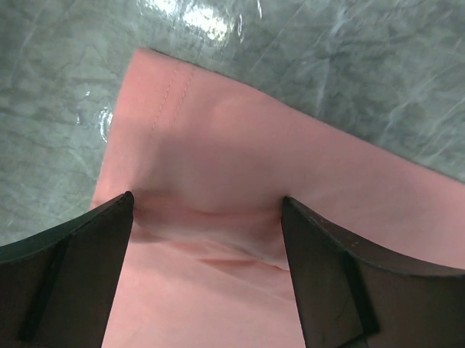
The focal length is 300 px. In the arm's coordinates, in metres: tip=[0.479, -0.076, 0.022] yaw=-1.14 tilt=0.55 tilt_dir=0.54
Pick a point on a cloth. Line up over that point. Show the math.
Cloth: pixel (208, 152)
Spot straight below the gripper: (206, 201)
Gap right in the picture ≈ 0.002 m
Gap up in the picture ≈ 0.026 m
Picture right, in the arm's axes = (cos(yaw), sin(yaw)) = (cos(-1.14), sin(-1.14)) = (0.418, -0.909)
Picture up, in the arm's axes = (-sin(yaw), cos(yaw)) = (0.909, 0.418)
Move = gap right × picture right + gap up × picture up = 0.002 × (0.418, -0.909) + 0.026 × (0.909, 0.418) = (0.024, 0.009) m
New position = tip + move = (0.479, -0.076) + (0.024, 0.009) = (0.503, -0.067) m
Distance to move = √(0.024² + 0.009²) = 0.026 m
Lined up already (within 0.02 m)? 0.026 ≥ 0.02, so no
